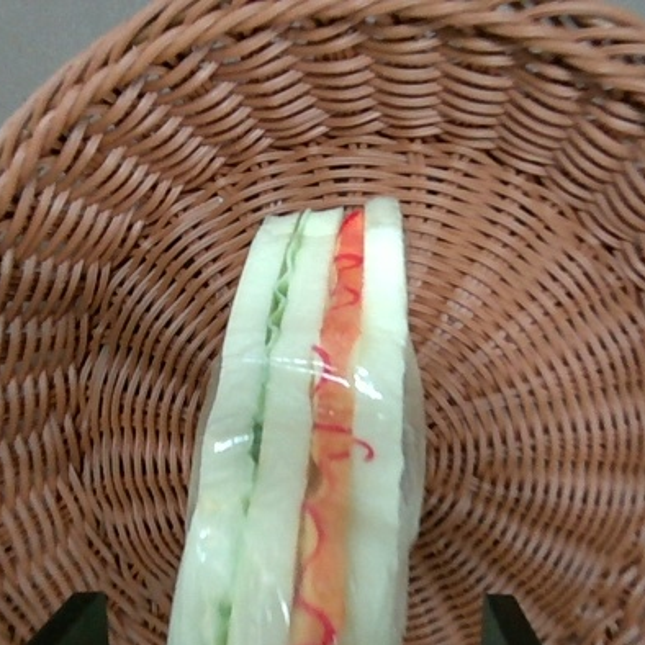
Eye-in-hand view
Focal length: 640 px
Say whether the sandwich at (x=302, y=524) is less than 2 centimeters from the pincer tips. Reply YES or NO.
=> NO.
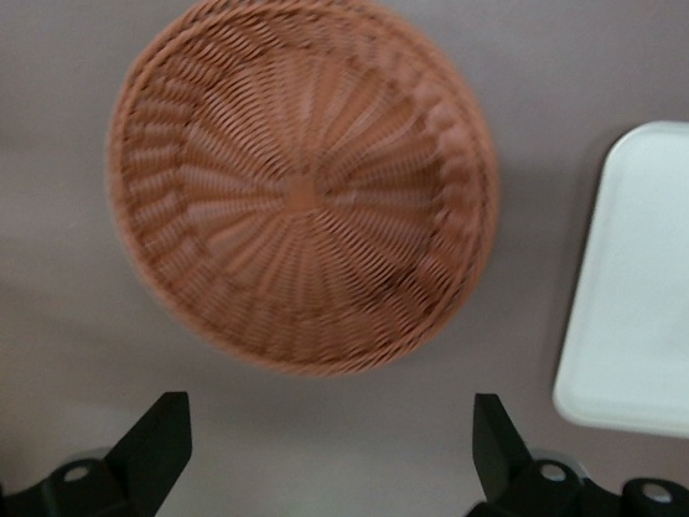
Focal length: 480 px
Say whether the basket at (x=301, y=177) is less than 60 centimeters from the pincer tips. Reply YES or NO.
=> YES.
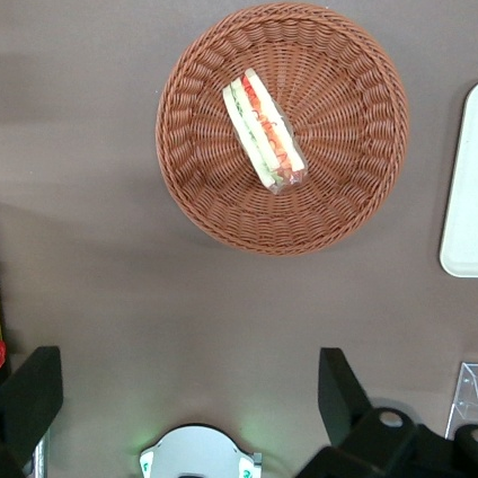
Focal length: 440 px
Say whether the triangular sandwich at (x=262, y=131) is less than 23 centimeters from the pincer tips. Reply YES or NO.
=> NO.
